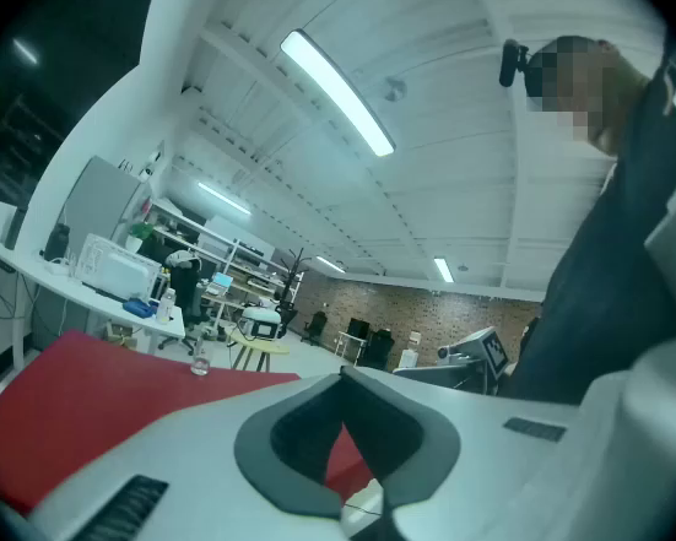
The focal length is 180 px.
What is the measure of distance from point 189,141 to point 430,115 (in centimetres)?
362.4

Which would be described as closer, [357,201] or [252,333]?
[252,333]

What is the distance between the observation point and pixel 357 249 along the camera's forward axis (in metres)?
4.678

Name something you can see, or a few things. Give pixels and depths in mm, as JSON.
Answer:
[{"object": "brick wall", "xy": [400, 313], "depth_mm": 4638}]

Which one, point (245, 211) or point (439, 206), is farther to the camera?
point (245, 211)

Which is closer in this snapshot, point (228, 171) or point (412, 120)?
point (412, 120)

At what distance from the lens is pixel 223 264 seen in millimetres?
3862

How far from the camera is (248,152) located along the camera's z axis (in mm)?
2458

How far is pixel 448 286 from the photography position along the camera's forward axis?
411.9 cm

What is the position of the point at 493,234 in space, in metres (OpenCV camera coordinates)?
(2.454, -0.591, 2.398)

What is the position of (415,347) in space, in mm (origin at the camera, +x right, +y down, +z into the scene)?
(1857, 1847, 4027)

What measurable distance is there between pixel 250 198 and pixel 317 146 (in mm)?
2351

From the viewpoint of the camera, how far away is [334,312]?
588.8 cm

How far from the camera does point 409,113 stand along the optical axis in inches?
54.74

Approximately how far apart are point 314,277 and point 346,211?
160.79 inches

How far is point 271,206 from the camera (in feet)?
12.844

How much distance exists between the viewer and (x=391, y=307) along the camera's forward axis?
15.948 feet

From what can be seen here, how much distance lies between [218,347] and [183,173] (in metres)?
3.698
